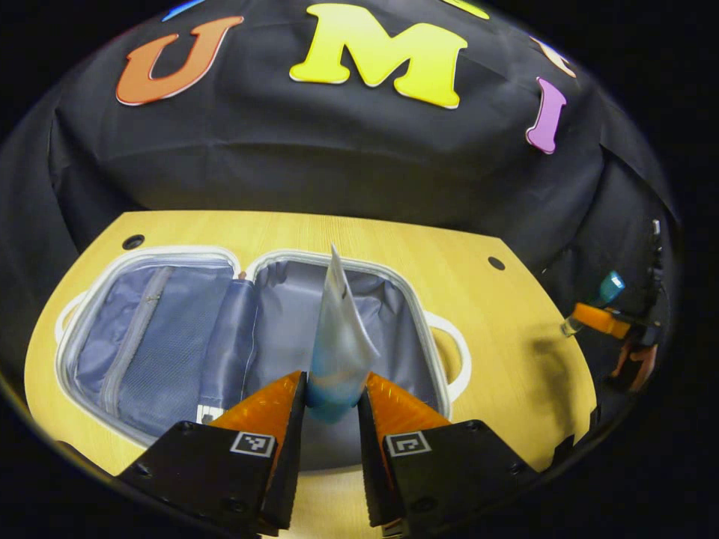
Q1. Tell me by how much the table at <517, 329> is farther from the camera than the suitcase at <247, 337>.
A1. roughly 167 millimetres

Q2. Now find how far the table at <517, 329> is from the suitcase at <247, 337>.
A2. roughly 443 millimetres

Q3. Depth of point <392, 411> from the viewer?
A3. roughly 92 millimetres

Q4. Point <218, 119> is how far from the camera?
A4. roughly 299 millimetres

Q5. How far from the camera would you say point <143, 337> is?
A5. roughly 164 millimetres

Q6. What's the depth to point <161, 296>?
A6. roughly 212 millimetres

